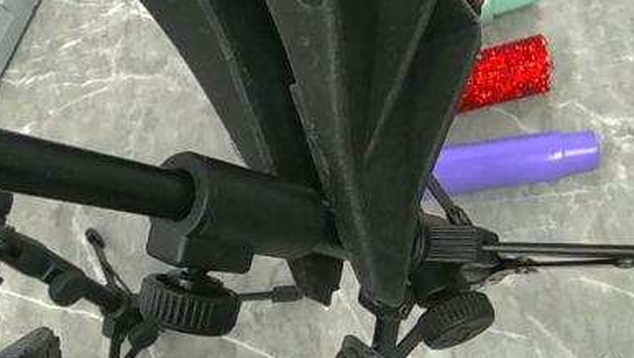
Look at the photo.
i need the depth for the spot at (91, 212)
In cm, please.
approximately 60.0 centimetres

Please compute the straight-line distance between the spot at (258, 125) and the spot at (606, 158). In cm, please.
approximately 38.0 centimetres

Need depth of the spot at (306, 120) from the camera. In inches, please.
approximately 6.7 inches

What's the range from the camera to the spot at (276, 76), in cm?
approximately 18.3 centimetres

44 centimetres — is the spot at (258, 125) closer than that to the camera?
yes

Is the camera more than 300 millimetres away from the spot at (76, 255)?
yes

